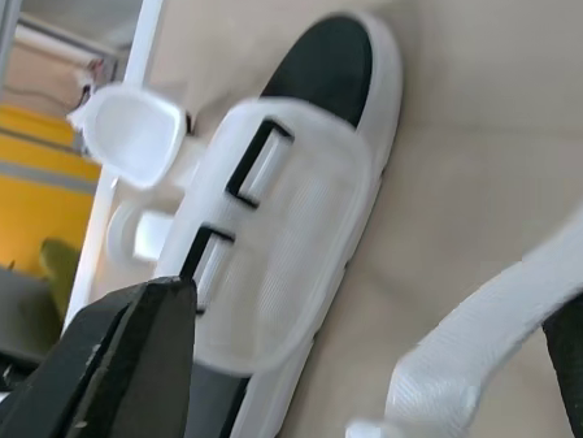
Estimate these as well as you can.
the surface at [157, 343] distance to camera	7.4cm.
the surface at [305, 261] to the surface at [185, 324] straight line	10.7cm.
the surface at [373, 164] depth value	19.1cm.
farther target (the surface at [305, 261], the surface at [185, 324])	The surface at [305, 261].
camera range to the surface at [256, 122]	18.0cm.
